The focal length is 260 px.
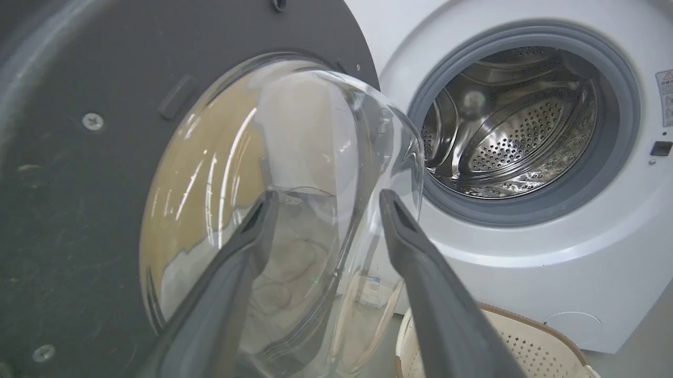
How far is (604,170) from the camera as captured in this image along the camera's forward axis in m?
0.375

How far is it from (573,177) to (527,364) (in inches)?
14.29

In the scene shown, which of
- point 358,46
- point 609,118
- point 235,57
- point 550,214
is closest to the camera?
point 235,57

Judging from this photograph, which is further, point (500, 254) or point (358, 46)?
point (500, 254)

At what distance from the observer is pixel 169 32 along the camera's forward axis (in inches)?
5.42

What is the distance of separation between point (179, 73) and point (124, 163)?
0.059 m

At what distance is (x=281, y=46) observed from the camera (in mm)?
196

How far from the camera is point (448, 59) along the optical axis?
1.250 feet

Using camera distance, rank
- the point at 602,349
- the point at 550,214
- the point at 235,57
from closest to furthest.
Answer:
the point at 235,57
the point at 550,214
the point at 602,349

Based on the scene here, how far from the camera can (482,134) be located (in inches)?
29.13

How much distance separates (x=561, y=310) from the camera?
0.485 metres

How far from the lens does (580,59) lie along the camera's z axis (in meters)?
0.332

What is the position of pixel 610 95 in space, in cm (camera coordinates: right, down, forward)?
(38.5, -12.2, 33.7)

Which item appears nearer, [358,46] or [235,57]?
[235,57]

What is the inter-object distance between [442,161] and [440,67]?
478 mm

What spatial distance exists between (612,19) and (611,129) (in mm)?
153

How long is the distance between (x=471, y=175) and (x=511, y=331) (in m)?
0.452

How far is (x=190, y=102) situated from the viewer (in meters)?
0.154

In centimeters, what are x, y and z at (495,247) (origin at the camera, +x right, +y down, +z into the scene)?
(30.7, 12.4, 48.7)

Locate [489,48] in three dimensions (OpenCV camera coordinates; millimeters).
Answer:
(218, -189, 353)

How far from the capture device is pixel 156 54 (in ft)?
0.439

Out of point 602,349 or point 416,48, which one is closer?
point 416,48

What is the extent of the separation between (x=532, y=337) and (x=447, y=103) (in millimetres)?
584
